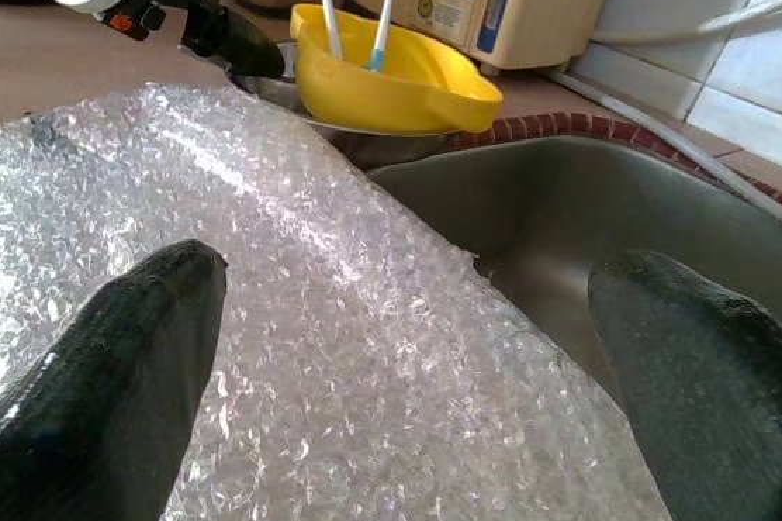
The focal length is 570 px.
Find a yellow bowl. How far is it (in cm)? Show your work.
Pixel: (428, 92)
Endpoints: (298, 57), (496, 109)
Span in pixels = √((496 − 298)² + (109 − 57)²) = 205 px
Real span ≈ 11.9 cm
Distance = focal length × real span / span in pixels = 570 × 11.9 / 205 = 33.1 cm
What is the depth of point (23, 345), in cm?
16.7
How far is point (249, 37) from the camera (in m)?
0.34
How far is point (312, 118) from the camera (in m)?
0.33
